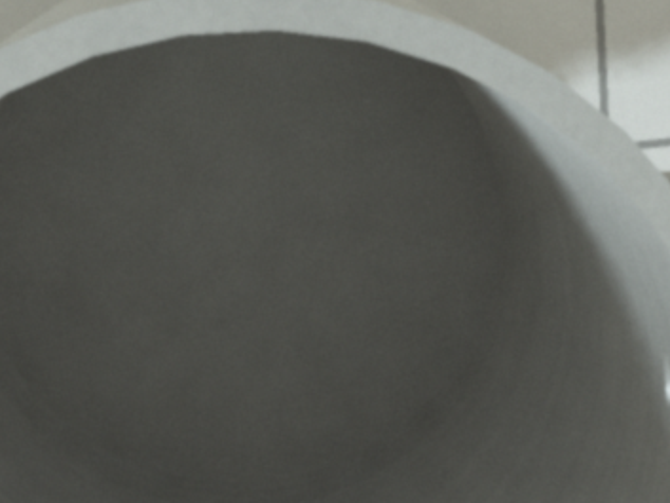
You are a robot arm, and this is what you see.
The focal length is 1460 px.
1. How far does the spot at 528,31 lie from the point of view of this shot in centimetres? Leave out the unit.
20.9
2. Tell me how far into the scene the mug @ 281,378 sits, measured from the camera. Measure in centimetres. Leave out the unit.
21.5
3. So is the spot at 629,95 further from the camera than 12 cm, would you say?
yes
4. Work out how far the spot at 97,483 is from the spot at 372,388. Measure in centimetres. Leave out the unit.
4.2
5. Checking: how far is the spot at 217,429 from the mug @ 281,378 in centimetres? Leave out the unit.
1.2
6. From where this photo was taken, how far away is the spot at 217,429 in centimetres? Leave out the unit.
21.6
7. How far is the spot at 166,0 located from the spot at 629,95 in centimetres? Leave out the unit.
12.2
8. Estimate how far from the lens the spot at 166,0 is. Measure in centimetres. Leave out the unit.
10.4
